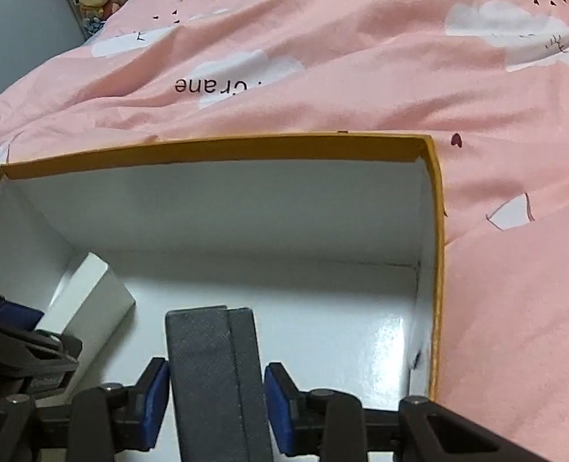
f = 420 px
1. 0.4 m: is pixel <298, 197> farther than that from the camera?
no
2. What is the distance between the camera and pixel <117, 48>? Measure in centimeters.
57.4 cm
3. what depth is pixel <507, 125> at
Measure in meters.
0.366 m
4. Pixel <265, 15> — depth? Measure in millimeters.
494 mm
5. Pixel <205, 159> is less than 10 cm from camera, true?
no
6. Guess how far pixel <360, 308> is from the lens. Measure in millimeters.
272 mm
